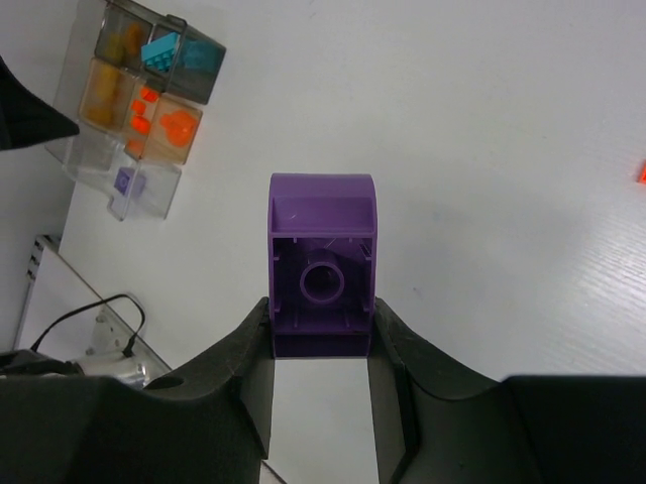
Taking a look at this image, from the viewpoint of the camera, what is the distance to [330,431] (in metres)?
0.401

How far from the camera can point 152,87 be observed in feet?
1.486

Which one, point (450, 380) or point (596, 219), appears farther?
point (596, 219)

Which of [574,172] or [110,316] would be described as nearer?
[574,172]

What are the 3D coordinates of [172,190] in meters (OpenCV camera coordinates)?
(-0.204, -0.072, 0.517)

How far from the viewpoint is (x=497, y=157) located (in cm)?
32.0

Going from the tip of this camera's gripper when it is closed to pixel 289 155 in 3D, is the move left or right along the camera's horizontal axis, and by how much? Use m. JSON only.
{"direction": "left", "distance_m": 0.040}

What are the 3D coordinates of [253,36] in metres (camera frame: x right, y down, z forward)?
(-0.085, -0.239, 0.452)

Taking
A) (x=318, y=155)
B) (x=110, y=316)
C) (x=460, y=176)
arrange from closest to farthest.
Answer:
(x=460, y=176) < (x=318, y=155) < (x=110, y=316)

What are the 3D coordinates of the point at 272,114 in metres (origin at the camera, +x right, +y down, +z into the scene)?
(-0.062, -0.144, 0.439)

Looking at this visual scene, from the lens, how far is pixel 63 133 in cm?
42.5

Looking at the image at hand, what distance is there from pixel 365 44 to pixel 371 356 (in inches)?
13.48

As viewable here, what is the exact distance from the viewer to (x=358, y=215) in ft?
0.394

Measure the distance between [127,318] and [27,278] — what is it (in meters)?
0.332

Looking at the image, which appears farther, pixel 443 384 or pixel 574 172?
pixel 574 172

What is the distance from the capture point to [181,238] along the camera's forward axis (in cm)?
51.6

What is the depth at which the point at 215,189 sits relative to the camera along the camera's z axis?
48.4cm

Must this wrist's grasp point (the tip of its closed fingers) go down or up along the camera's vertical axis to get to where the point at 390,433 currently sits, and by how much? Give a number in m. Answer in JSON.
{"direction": "down", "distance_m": 0.021}

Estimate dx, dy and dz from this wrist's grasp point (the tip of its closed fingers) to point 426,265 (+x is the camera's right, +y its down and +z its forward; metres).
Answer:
(0.089, -0.005, 0.202)

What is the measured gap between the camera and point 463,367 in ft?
0.271

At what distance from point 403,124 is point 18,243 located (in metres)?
0.730

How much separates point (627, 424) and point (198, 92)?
1.690 ft

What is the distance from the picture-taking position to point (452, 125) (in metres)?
0.338

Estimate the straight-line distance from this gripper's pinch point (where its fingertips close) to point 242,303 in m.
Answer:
0.330

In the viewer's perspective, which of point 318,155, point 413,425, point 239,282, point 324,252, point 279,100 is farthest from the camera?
point 239,282

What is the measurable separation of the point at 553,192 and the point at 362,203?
242mm

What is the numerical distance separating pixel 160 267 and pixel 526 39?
485mm
